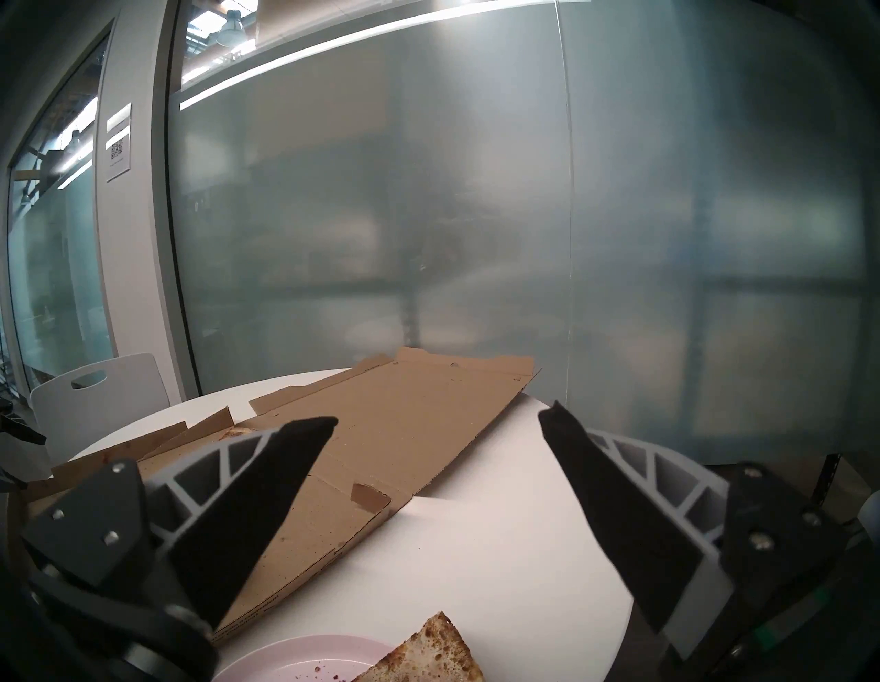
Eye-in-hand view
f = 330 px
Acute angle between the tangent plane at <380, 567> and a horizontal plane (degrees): 0
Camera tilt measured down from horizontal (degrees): 16
